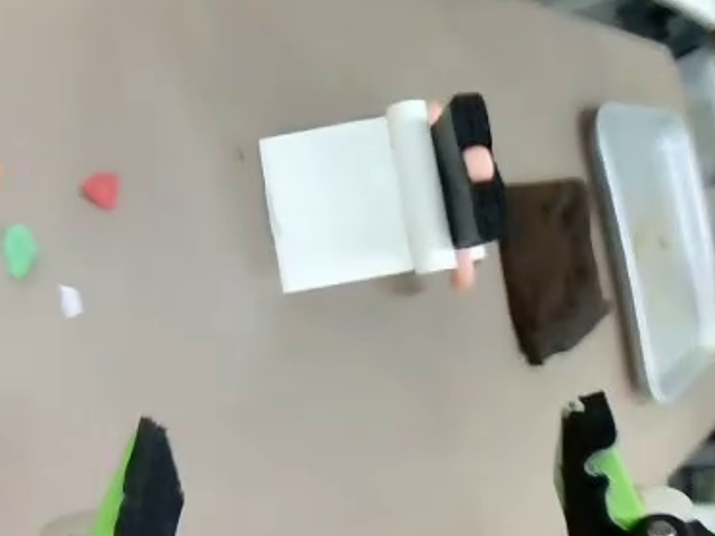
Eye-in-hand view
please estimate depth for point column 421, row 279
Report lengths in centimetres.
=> 54.0 cm
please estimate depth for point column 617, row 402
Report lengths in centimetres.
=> 73.7 cm
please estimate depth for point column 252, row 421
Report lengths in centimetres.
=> 41.7 cm
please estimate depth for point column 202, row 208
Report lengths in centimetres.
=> 41.3 cm
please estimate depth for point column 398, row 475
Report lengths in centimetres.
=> 49.4 cm
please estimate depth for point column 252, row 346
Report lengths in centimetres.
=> 42.5 cm
